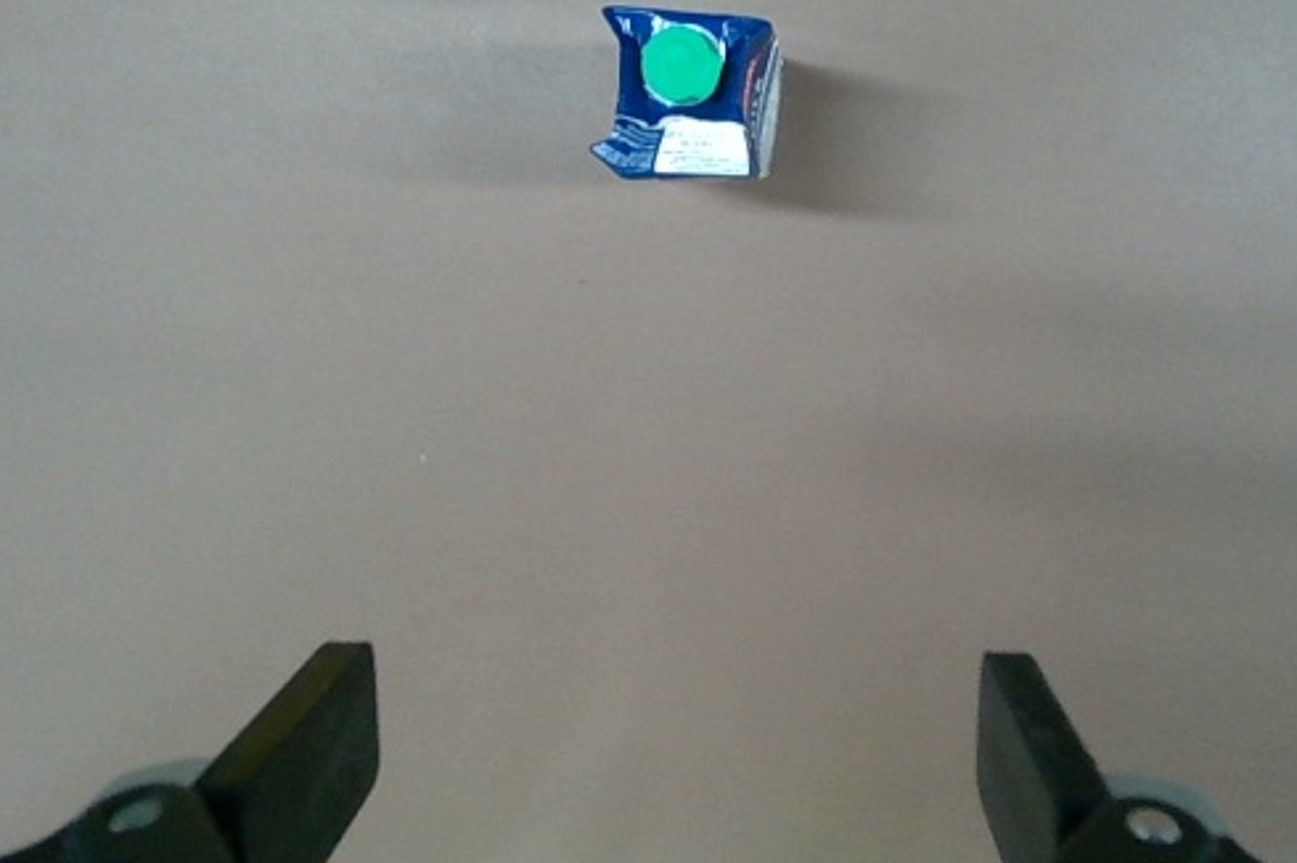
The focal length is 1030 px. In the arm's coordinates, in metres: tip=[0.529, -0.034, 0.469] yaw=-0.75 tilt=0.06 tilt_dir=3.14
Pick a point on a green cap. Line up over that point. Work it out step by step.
Green cap: at (678, 56)
Going straight down, the gripper lands at: (764, 320)
Error right in the picture ≈ -0.026 m
Error up in the picture ≈ 0.135 m
Picture right, in the arm's axes = (cos(yaw), sin(yaw)) = (cos(-0.75), sin(-0.75)) = (0.732, -0.682)
Picture up, in the arm's axes = (-sin(yaw), cos(yaw)) = (0.682, 0.732)
Move = error right × picture right + error up × picture up = -0.026 × (0.732, -0.682) + 0.135 × (0.682, 0.732) = (0.073, 0.117) m
Target = tip + move = (0.529, -0.034) + (0.073, 0.117) = (0.602, 0.083) m
Distance to move = √(0.073² + 0.117²) = 0.138 m
Already lined up (within 0.02 m)? 0.138 ≥ 0.02, so no
